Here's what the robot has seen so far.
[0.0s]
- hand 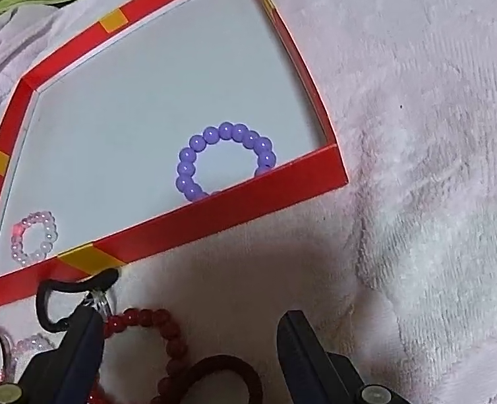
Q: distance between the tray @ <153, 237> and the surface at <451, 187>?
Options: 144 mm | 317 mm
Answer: 144 mm
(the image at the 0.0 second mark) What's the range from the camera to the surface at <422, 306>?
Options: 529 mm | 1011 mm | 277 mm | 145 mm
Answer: 145 mm
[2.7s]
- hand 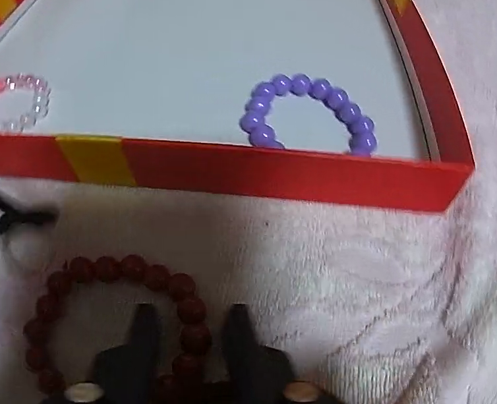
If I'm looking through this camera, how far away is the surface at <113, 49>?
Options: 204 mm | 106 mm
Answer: 204 mm
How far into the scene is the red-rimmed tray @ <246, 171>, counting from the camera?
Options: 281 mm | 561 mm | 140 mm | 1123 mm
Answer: 140 mm
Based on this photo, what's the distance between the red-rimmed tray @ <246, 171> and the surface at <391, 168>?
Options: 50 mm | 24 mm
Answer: 50 mm
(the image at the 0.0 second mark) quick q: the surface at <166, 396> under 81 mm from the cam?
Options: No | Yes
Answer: No
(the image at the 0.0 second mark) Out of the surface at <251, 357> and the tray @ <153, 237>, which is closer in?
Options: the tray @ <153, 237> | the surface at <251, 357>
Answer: the surface at <251, 357>
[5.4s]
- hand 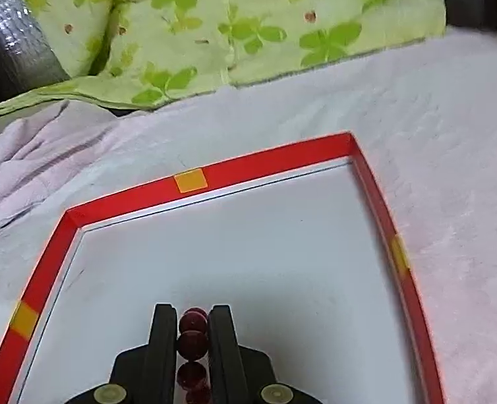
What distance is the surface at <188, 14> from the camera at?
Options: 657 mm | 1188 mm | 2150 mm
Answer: 657 mm
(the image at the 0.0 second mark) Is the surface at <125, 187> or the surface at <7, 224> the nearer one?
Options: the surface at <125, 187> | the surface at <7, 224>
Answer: the surface at <125, 187>
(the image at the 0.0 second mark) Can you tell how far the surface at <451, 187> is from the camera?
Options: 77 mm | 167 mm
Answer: 167 mm
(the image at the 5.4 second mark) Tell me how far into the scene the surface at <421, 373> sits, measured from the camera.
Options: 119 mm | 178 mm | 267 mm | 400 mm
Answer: 178 mm
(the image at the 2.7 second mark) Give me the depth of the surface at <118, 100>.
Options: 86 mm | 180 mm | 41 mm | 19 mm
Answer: 180 mm
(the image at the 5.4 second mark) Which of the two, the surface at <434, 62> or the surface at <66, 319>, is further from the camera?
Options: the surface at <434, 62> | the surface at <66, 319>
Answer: the surface at <434, 62>
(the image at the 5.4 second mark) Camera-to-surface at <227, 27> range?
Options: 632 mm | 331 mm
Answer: 632 mm
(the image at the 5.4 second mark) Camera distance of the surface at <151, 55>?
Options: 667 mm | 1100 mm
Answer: 667 mm
